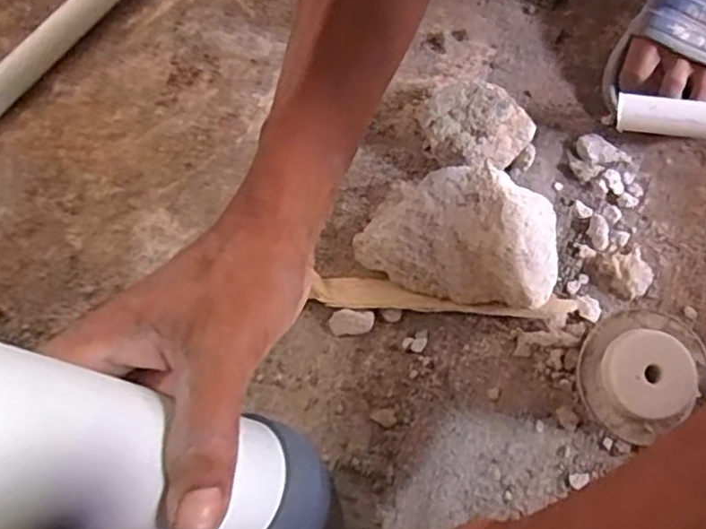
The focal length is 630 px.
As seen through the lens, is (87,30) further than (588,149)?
Yes

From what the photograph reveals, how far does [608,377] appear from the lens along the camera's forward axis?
295 mm

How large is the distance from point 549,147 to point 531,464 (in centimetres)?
22.8

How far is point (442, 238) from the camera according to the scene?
1.346ft

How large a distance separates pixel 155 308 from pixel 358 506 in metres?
0.188

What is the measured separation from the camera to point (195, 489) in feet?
0.839

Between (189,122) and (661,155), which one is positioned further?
(189,122)

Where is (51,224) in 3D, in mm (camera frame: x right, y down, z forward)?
(-216, -35, 523)

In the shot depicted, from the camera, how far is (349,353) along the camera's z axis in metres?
0.441

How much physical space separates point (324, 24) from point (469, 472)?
0.269 m

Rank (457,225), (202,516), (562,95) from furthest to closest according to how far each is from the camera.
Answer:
1. (562,95)
2. (457,225)
3. (202,516)

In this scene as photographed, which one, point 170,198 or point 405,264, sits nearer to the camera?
point 405,264

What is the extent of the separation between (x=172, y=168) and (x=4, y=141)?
136 mm

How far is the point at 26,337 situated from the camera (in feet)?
1.592

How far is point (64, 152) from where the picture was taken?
0.542 metres

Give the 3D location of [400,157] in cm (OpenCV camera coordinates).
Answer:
(3.8, -8.4, 48.6)

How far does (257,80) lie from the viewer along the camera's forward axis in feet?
1.758

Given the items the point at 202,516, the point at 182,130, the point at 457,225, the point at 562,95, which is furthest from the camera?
the point at 182,130

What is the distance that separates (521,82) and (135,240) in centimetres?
31.7

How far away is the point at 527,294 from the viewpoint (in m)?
0.383

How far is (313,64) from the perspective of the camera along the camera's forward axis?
0.315m

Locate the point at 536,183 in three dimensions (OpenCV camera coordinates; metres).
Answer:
(0.135, -0.059, 0.444)

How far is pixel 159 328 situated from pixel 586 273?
27.3 centimetres
